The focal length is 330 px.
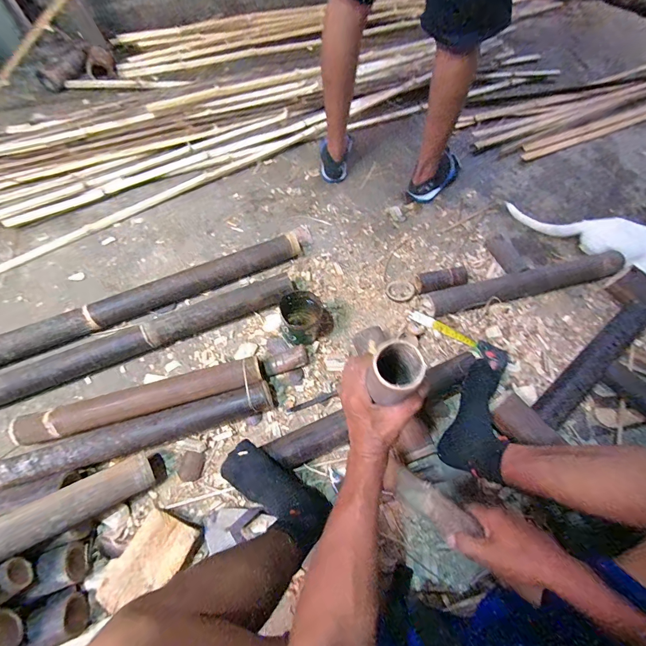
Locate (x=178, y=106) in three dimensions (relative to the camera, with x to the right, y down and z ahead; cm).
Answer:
(-52.8, -78.9, 118.6)

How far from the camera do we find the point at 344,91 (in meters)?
0.84

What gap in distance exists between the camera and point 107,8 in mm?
1331

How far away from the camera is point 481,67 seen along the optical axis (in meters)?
1.22

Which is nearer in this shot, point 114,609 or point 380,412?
point 380,412

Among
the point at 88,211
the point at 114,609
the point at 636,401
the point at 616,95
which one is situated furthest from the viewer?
the point at 616,95

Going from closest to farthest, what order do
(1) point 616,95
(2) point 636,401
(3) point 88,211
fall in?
(2) point 636,401, (3) point 88,211, (1) point 616,95

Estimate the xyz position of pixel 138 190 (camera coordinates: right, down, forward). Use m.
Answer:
(-0.592, -0.427, 1.045)

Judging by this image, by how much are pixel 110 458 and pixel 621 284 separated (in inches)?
49.25

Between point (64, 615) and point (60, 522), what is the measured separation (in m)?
0.15

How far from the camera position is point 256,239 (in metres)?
0.98

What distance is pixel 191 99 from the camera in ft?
3.92

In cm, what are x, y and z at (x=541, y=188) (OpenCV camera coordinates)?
(68.4, -41.9, 101.7)

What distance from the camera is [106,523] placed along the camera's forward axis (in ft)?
2.14

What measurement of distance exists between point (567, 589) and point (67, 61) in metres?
2.00

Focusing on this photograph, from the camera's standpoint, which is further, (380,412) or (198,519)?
(198,519)

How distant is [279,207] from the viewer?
3.372 ft

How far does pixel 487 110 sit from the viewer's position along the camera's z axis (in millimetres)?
1201

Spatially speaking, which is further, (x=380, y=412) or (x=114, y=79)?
(x=114, y=79)

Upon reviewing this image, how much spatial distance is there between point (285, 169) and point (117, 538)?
42.65 inches

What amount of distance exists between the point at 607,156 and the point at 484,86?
1.727ft

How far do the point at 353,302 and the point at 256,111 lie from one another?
83.7 centimetres

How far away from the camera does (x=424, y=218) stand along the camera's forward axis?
100.4 centimetres
